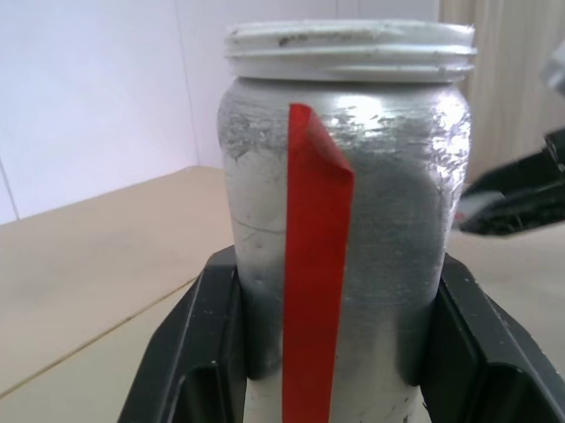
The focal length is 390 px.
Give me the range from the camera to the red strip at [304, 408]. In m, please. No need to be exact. 0.07 meters, roughly.
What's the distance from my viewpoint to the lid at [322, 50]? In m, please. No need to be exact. The camera is 0.06 meters from the lid at [322, 50].
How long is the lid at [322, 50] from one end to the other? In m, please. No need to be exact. It comes to about 0.04 meters.
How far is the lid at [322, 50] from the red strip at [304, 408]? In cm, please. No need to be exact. That's roughly 6 centimeters.
